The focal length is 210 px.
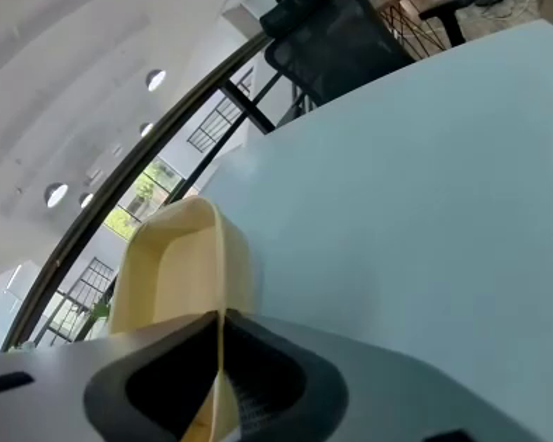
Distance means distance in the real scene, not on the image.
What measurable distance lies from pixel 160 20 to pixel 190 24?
0.708 metres

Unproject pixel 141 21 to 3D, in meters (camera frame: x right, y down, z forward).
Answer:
(-2.566, -4.229, 2.761)

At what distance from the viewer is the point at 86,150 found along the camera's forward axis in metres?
4.029

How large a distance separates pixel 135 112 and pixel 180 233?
7156mm

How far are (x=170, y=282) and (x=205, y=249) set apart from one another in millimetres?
45

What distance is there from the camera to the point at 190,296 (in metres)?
0.154

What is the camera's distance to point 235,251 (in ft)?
0.428

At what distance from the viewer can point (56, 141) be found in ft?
9.418

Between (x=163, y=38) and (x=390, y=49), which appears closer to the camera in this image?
(x=390, y=49)

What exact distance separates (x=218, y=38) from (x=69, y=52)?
2.933 metres

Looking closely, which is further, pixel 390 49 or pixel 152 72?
pixel 152 72

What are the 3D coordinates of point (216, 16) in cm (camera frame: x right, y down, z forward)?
(-92.4, -399.3, 299.1)

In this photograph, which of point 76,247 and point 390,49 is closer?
point 76,247

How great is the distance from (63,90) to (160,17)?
2.549 m

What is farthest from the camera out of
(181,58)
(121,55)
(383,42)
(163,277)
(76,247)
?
(181,58)

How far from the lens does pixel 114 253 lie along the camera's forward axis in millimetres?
5665

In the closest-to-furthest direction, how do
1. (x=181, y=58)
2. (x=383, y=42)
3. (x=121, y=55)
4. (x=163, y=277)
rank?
(x=163, y=277)
(x=383, y=42)
(x=121, y=55)
(x=181, y=58)

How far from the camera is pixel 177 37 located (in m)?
3.383

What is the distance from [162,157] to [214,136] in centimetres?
217.5

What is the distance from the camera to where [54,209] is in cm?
392.6

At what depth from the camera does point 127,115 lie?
15.560 ft

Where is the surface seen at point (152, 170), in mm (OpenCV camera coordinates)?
(-4347, -1806, 6516)

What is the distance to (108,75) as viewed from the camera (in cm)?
310.4
